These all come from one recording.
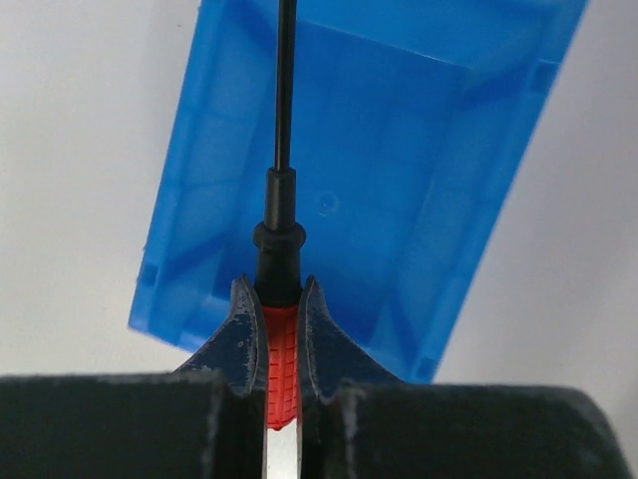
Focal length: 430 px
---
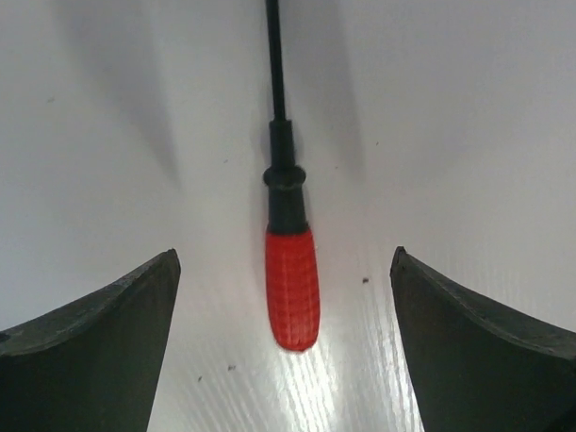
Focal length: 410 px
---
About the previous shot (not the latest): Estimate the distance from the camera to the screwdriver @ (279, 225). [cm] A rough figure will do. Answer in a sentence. I'd estimate 12 centimeters.
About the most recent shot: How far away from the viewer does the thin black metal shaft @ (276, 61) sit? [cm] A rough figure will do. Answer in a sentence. It's roughly 14 centimeters from the lens.
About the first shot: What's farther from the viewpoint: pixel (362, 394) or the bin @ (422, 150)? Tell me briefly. The bin @ (422, 150), by depth.
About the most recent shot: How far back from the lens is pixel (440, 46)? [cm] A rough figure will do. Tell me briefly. About 15 centimeters.
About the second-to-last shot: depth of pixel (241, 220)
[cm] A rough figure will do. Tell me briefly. Maybe 30 centimeters.
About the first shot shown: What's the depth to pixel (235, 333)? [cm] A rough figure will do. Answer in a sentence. It's 9 centimeters away.
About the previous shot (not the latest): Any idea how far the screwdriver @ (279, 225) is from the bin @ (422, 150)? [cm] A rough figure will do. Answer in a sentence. They're about 19 centimeters apart.
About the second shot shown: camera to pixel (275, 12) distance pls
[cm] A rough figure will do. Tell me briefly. Estimated at 14 centimeters.
